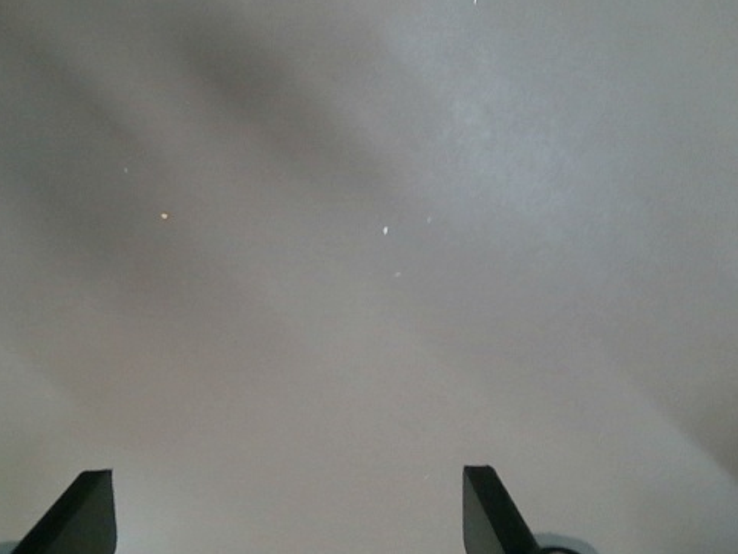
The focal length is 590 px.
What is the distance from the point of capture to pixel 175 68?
0.413 meters

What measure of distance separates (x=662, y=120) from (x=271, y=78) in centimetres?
27.1

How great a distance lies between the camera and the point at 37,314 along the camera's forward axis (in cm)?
48.5

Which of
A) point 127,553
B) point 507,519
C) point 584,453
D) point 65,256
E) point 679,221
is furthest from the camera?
point 127,553

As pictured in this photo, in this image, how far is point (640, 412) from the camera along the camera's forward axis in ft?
1.607

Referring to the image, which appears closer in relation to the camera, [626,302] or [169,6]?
[169,6]

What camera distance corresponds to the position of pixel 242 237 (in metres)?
0.455

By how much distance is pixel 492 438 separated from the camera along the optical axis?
0.505 meters

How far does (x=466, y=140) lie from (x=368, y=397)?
0.222 m

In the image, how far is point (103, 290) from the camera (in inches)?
18.69

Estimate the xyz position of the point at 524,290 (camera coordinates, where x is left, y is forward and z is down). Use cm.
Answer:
(-11.7, 45.9, 1.0)

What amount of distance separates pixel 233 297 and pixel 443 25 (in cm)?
25.6

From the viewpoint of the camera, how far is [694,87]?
1.330ft

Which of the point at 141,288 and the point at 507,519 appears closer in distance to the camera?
the point at 507,519

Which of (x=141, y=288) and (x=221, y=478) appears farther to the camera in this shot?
(x=221, y=478)

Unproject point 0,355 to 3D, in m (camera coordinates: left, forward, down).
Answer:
(0.325, 0.501, 0.070)

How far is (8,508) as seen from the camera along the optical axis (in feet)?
1.836

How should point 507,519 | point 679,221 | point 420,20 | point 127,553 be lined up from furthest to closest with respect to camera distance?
point 127,553 > point 679,221 > point 420,20 > point 507,519

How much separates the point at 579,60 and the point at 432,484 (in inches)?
14.10

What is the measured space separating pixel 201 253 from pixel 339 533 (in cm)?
28.8

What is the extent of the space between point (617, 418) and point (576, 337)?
81 millimetres

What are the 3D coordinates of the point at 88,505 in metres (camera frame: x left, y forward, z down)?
(0.063, 0.129, 0.051)

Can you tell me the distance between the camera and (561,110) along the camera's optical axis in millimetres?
414
